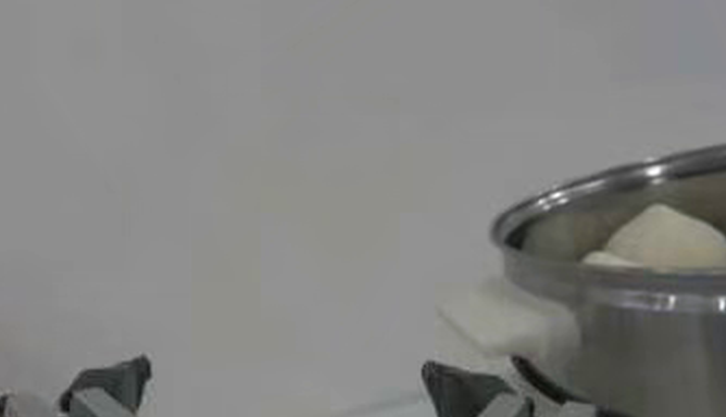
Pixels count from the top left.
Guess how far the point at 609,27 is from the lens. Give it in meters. 0.720 meters.
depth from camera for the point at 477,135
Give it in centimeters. 71.7 centimeters.
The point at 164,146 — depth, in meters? 0.680 meters.
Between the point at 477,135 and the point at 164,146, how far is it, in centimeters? 30.5 centimeters.
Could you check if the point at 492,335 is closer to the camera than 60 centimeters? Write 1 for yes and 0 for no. 1
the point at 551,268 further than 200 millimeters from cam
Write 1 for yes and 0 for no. 1
